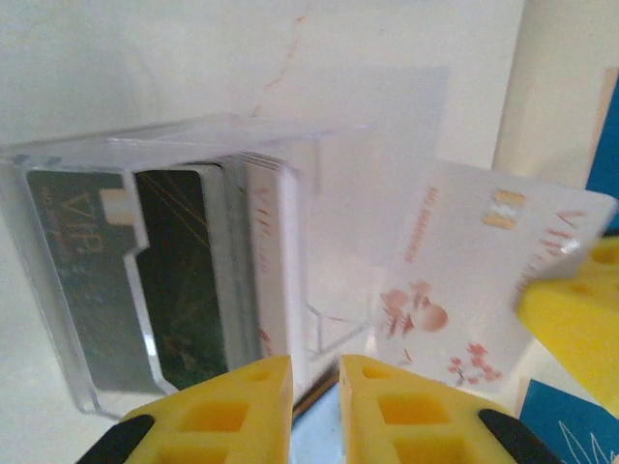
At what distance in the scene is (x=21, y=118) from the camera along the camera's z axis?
0.114 metres

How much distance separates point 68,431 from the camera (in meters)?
0.148

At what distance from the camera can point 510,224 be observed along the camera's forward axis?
4.40 inches

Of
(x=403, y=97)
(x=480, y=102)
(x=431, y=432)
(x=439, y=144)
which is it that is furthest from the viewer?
(x=480, y=102)

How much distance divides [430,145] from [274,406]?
0.352 meters

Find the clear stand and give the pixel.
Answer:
(146,280)

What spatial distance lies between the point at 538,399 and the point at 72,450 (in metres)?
0.788

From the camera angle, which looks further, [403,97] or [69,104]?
[403,97]

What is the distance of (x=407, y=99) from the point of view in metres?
0.311

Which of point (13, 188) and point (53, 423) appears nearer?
point (13, 188)

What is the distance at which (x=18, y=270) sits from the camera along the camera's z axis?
0.401ft

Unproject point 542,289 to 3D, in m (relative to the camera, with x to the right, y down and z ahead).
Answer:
(0.070, 0.018, 0.114)

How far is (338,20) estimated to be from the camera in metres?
0.219

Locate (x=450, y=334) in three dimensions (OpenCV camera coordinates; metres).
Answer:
(0.051, 0.037, 0.137)

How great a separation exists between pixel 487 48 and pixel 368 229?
29.8 cm

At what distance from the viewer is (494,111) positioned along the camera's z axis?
0.530 m

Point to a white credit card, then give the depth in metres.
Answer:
(464, 280), 0.125 metres

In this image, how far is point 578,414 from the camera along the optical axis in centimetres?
65.5

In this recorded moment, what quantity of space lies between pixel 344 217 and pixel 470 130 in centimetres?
27.8
